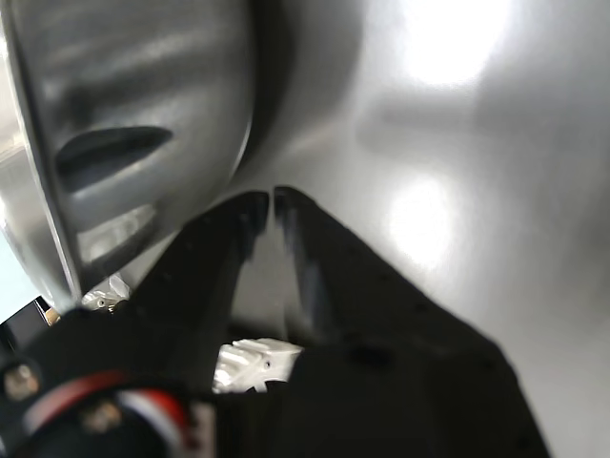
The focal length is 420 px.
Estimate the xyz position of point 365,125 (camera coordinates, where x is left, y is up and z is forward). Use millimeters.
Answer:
(-25, 38, 142)

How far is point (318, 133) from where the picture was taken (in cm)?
15.7

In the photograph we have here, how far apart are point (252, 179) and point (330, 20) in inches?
3.47

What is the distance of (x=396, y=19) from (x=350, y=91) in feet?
0.110

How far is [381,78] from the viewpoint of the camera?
0.129 metres

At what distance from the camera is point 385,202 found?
0.154m

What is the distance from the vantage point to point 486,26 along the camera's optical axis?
97 mm

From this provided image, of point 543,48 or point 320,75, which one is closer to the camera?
point 543,48

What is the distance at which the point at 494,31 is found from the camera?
96 millimetres

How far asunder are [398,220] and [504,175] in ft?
0.157

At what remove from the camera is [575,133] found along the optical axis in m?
0.095

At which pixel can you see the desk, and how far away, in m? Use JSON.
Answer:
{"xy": [496, 190], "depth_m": 0.123}

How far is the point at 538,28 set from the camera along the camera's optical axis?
8.7cm

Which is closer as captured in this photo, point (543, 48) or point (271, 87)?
point (543, 48)

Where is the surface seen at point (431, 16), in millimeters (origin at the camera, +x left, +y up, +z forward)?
(-42, 66, 106)

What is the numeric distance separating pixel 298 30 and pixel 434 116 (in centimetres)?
5.9

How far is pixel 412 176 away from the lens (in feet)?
0.463

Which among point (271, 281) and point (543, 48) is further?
point (271, 281)
